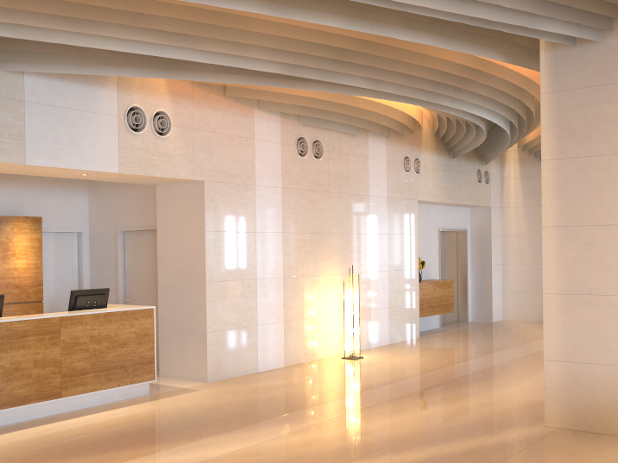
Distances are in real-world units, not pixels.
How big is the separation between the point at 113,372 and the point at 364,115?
5858 millimetres

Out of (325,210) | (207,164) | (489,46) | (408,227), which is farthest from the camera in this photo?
(408,227)

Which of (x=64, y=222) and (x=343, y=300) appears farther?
(x=343, y=300)

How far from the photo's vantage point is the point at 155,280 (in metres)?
10.8

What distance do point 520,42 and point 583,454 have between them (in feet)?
12.8

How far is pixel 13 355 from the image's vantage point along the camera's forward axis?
7.52m

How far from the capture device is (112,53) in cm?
769

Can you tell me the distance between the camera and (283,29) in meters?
7.41

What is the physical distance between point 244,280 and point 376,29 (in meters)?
4.78

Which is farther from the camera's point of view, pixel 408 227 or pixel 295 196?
pixel 408 227

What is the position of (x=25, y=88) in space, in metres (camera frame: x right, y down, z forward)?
(-2.87, -1.45, 7.74)

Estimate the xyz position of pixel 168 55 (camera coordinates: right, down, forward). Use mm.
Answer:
(-1304, -1633, 7142)

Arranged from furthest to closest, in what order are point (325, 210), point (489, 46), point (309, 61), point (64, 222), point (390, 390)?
point (325, 210), point (64, 222), point (390, 390), point (309, 61), point (489, 46)

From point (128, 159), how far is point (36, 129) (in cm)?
122

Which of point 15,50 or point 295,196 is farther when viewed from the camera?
point 295,196

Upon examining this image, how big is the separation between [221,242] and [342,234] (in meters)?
2.88

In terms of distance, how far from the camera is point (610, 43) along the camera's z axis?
6.89 meters

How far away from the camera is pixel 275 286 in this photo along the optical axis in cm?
1094

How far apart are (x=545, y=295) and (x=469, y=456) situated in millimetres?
1839

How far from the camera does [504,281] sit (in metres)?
17.7

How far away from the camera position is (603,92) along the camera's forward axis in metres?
6.92

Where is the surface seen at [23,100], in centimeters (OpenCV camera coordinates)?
(-288, -132, 773)

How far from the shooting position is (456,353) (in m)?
12.2
